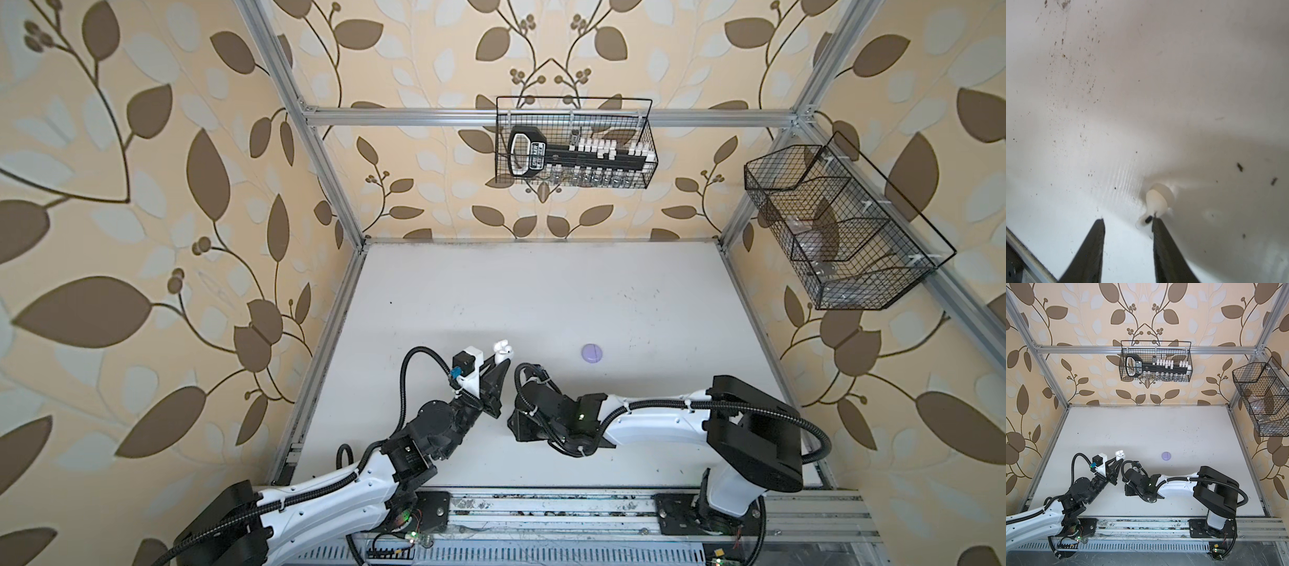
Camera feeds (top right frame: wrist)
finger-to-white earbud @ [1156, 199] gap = 2.9 cm.
